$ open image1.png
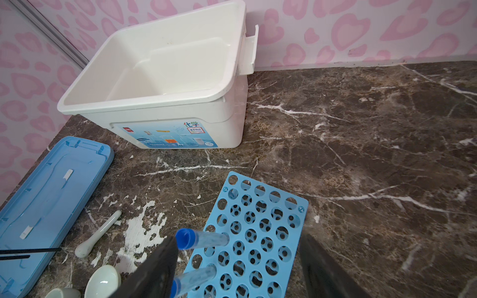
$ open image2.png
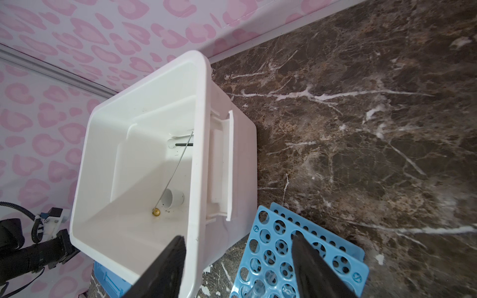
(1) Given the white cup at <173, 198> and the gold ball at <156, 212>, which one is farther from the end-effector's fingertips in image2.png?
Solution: the gold ball
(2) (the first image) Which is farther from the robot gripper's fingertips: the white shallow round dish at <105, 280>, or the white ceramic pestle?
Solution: the white ceramic pestle
